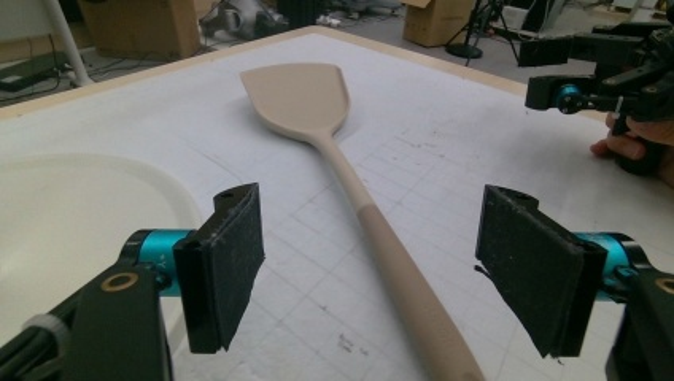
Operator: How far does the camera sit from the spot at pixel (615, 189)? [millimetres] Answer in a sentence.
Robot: The z-distance from the camera to the spot at pixel (615, 189) is 278 mm.
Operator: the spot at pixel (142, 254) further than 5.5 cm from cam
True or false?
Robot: True.
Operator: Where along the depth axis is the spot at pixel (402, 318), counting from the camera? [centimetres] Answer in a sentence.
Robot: Relative to the camera, the spot at pixel (402, 318) sits at a depth of 16.8 cm.
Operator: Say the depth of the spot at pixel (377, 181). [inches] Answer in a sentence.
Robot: Along the camera's viewing axis, the spot at pixel (377, 181) is 10.3 in out.
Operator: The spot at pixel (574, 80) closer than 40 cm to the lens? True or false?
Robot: True.
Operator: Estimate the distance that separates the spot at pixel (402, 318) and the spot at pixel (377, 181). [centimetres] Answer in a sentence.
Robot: The distance separating the spot at pixel (402, 318) and the spot at pixel (377, 181) is roughly 11.5 cm.
